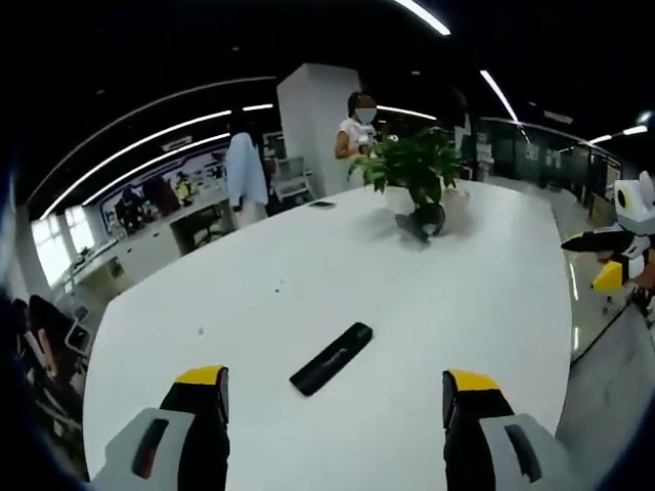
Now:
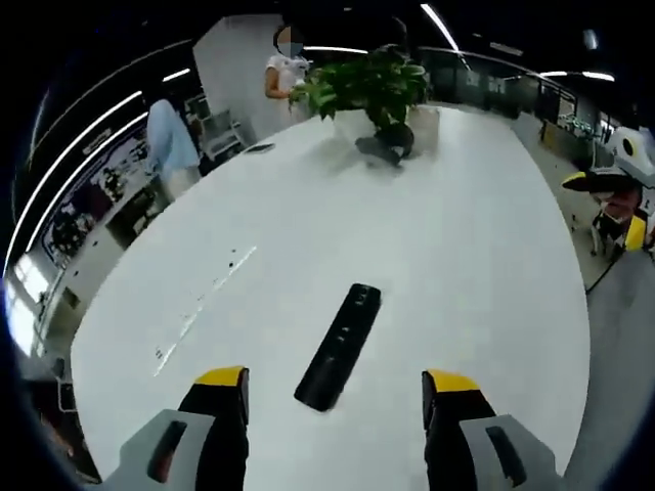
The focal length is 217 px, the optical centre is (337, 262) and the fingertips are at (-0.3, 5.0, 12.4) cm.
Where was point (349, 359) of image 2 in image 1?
[336, 368]
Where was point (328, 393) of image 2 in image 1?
[315, 385]
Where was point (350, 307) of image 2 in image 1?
[350, 335]
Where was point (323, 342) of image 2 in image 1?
[323, 352]
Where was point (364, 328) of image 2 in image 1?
[353, 352]
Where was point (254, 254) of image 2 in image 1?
[289, 287]
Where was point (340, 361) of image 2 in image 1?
[330, 368]
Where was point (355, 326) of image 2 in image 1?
[348, 349]
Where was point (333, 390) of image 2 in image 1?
[319, 384]
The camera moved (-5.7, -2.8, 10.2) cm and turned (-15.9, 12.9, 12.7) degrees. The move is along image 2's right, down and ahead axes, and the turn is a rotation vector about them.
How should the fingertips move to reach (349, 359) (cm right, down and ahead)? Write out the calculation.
In image 1: (336, 368)
Lens distortion: too large to triangulate
Depth ≈ 20.7 cm
Right of the camera ≈ 1.2 cm
Down from the camera ≈ 10.0 cm
From the fingertips = (right, down, depth) - fingertips = (1.2, 10.0, 20.7) - (-0.3, 5.0, 12.4) = (1.5, 5.0, 8.3) cm
If I closed now, would that point be between the fingertips? no
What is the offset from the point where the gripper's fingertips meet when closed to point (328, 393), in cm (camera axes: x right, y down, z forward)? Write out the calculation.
In image 1: (315, 385)
Lens distortion: large, but it has little effect on this depth
Corrected for the turn = (315, 385) rotated by (15.9, -12.9, -12.7) degrees = (289, 324)
Parallax in y = 324 - 393 = -69 px
Pixels from centre = 324 - 262 = 62 px
Depth = (focal length × move down - pixels from centre × move ahead) / parallax = (217 × (-2.8) - 62 × 10.2) / (-69) = (-607.6 - 632.4) / (-69) = -1240 / (-69) = 18.0 cm
Right of the camera ≈ -0.9 cm
Down from the camera ≈ 12.5 cm
From the fingertips = (right, down, depth) - fingertips = (-0.9, 12.5, 18.0) - (-0.3, 5.0, 12.4) = (-0.6, 7.5, 5.6) cm
If I closed now, would that point be between the fingertips? no
